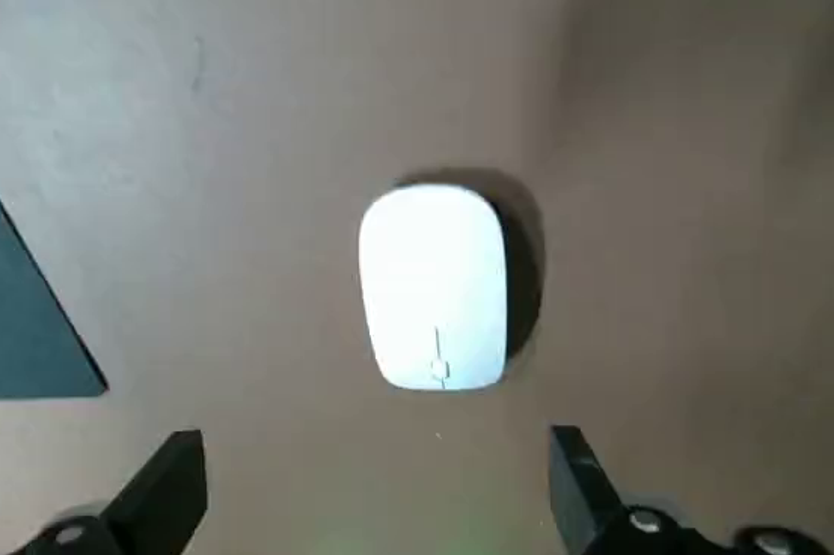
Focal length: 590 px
[request] How much jaw opening does the white mouse require?
[reply] About 6.0 cm.
